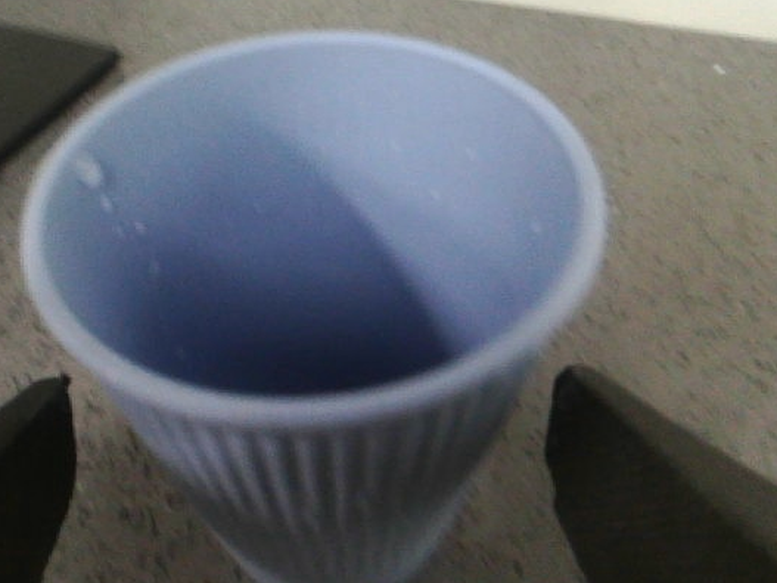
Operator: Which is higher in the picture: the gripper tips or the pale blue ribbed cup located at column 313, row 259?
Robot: the pale blue ribbed cup located at column 313, row 259
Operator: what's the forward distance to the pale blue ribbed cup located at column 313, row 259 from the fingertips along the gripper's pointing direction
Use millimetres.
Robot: 46
